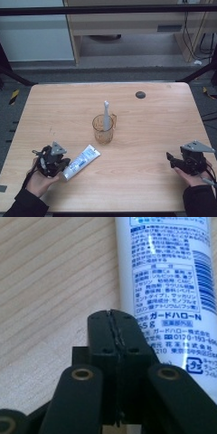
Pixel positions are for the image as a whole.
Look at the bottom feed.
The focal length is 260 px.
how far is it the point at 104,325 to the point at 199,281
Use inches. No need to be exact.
2 inches or so.
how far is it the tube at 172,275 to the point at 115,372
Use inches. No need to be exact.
2 inches or so.
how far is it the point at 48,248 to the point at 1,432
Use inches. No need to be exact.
5 inches or so.
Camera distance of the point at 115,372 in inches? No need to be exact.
It's roughly 3 inches from the lens.
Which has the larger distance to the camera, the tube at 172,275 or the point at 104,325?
The tube at 172,275, by depth.
